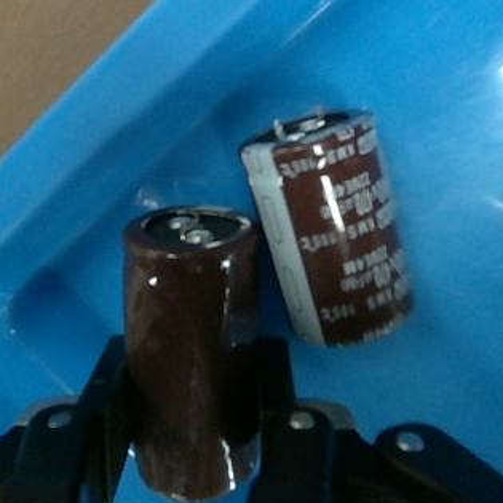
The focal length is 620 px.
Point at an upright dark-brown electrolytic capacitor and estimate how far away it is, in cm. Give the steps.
Position in the image: (186, 355)
Endpoints: (191, 206), (191, 500)
Span in pixels = 500 - 206 = 294 px
Real span ≈ 6.5 cm
Distance from the camera = focal length · real span / span in pixels = 620 · 6.5 / 294 = 13.7 cm
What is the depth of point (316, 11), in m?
0.14
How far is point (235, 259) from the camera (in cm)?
13.1
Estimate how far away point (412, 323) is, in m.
0.16
